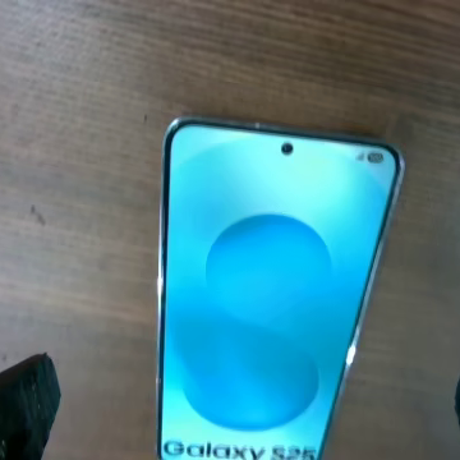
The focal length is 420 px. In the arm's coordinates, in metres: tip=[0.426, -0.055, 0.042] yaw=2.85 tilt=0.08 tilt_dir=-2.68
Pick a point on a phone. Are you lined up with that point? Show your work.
Phone: at (279, 199)
Going straight down, the gripper lands at: (253, 277)
Error right in the picture: about 0.008 m
Error up in the picture: about 0.026 m
Picture right, in the arm's axes = (cos(yaw), sin(yaw)) = (cos(2.85), sin(2.85)) = (-0.958, 0.287)
Picture up, in the arm's axes = (-sin(yaw), cos(yaw)) = (-0.287, -0.958)
Move = error right * picture right + error up * picture up = 0.008 * (-0.958, 0.287) + 0.026 * (-0.287, -0.958) = (-0.015, -0.023) m
Target = tip + move = (0.426, -0.055) + (-0.015, -0.023) = (0.411, -0.078) m
Distance to move = sqrt((-0.015)^2 + (-0.023)^2) = 0.027 m
Lined up (within 0.02 m)? 0.027 >= 0.02, so no
